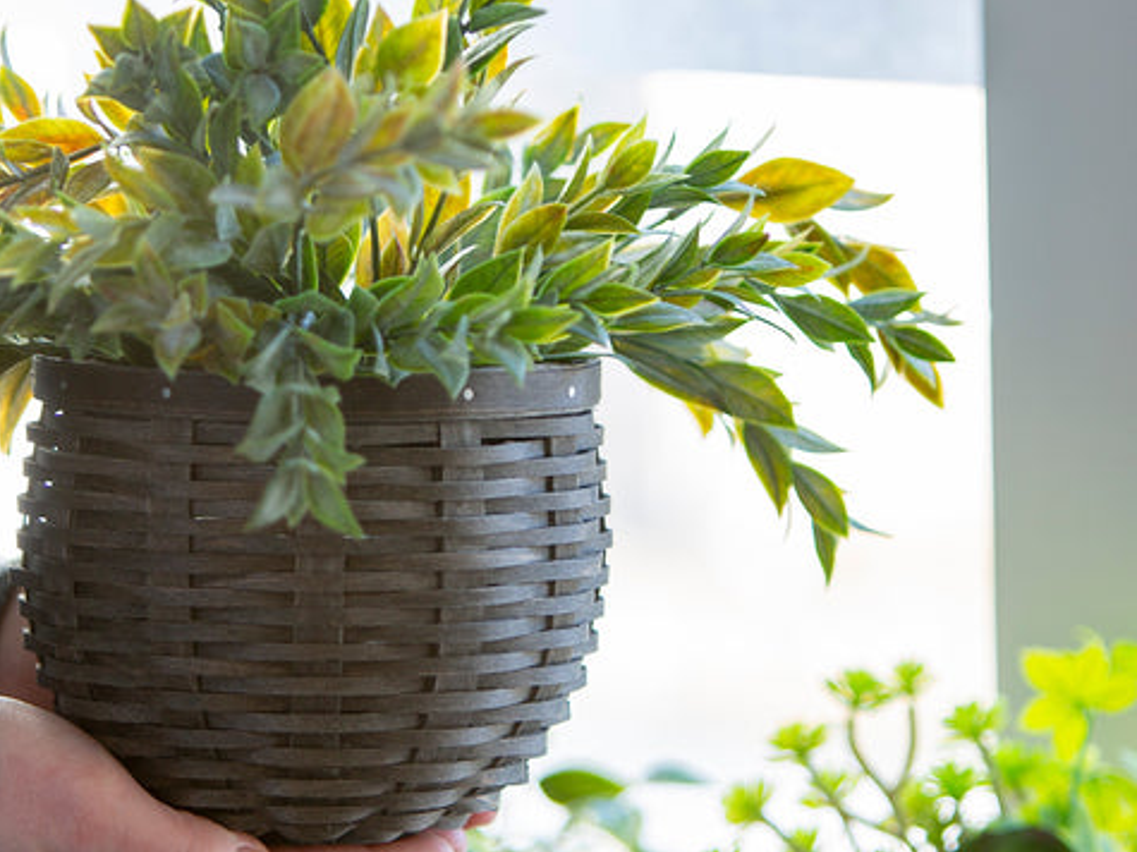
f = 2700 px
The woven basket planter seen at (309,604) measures 6.8 in across.
